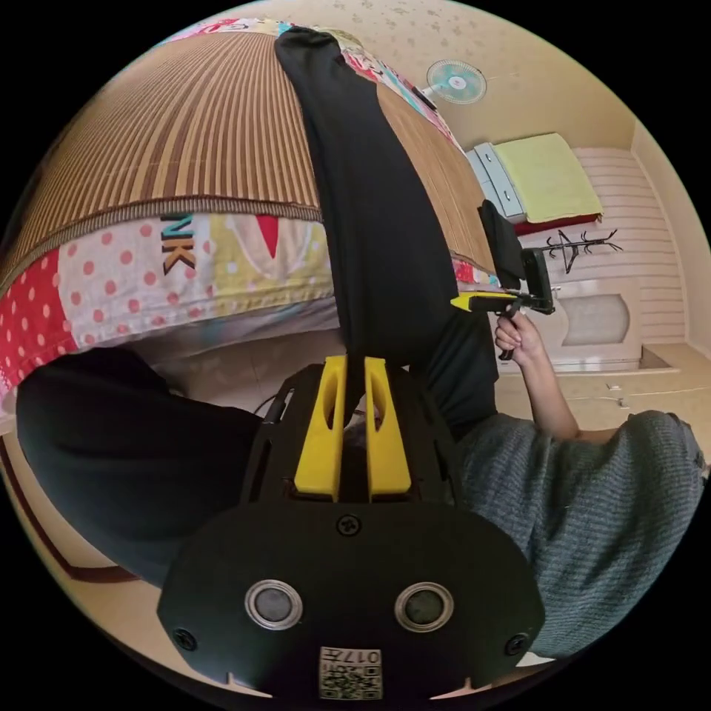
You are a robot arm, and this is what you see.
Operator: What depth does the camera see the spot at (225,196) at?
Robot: 4.1 inches, roughly.
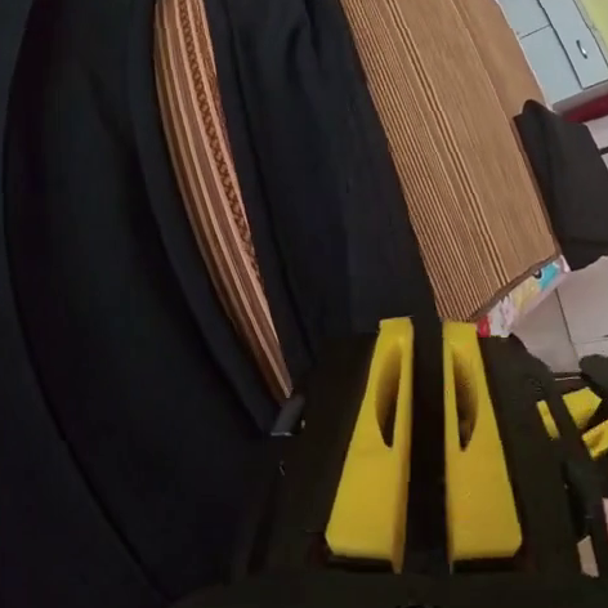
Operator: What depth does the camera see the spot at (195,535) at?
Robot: 7.9 inches, roughly.
